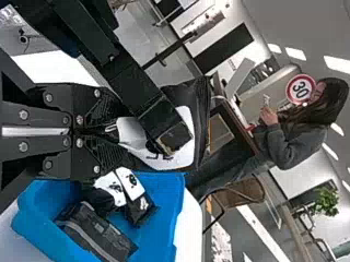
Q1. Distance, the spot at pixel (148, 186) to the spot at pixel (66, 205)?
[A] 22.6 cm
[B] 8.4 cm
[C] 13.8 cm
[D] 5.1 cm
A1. A

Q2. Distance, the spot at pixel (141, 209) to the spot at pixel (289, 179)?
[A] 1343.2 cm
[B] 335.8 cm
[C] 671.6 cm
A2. C

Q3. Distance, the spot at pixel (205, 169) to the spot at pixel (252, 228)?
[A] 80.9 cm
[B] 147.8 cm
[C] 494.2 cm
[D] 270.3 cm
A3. D

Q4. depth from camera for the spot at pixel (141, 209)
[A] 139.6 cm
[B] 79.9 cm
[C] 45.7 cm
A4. C

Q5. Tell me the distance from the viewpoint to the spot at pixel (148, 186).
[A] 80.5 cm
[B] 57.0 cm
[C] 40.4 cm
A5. B

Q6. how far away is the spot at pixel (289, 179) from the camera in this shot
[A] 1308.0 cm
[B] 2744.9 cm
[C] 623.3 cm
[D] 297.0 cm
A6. C

